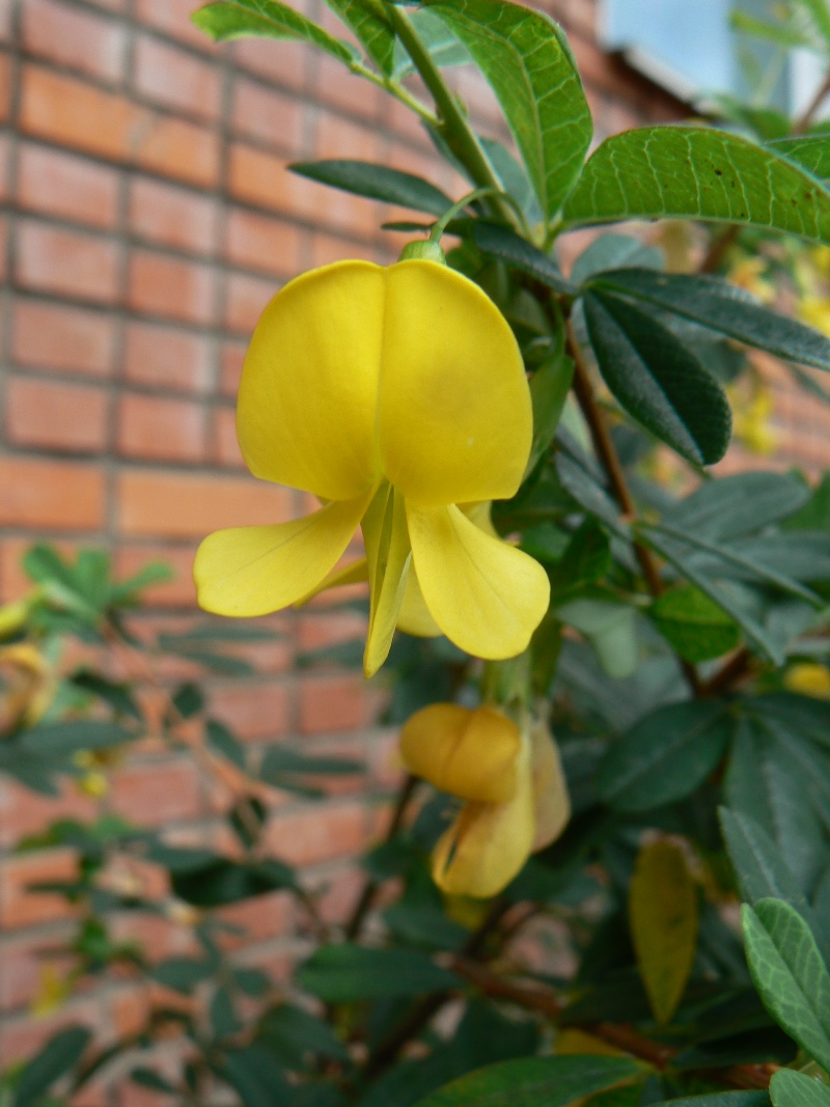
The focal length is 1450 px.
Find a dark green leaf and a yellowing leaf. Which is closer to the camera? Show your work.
Dark green leaf: pixel (660, 379), depth ~ 12.8 cm
Yellowing leaf: pixel (664, 923), depth ~ 16.2 cm
Compare the depths: 12.8 < 16.2
Answer: dark green leaf
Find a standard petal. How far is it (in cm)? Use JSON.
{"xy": [449, 391], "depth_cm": 10.8}
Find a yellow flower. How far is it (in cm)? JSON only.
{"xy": [386, 457], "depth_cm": 11.2}
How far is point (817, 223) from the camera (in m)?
0.113
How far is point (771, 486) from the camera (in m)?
0.173
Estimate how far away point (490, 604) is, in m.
0.112
